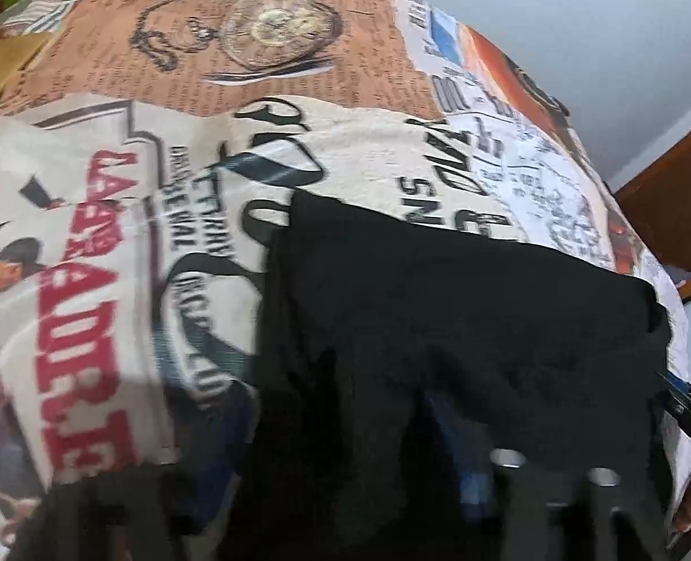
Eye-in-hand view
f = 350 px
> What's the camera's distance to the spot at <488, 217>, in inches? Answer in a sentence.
In camera coordinates, the spot at <488, 217> has a depth of 7.9in.
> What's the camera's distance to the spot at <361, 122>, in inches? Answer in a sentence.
In camera coordinates, the spot at <361, 122> has a depth of 8.9in.
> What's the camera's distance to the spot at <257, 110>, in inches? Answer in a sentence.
In camera coordinates, the spot at <257, 110> has a depth of 9.5in.
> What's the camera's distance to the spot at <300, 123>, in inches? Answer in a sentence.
In camera coordinates, the spot at <300, 123> has a depth of 9.0in.
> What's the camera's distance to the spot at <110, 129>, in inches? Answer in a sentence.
In camera coordinates, the spot at <110, 129> has a depth of 8.3in.
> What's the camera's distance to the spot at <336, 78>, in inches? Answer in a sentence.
In camera coordinates, the spot at <336, 78> has a depth of 11.0in.
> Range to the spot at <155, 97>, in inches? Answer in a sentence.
The spot at <155, 97> appears at a camera distance of 9.3in.
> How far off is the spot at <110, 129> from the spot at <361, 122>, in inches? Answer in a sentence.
The estimated distance from the spot at <110, 129> to the spot at <361, 122> is 7.6in.
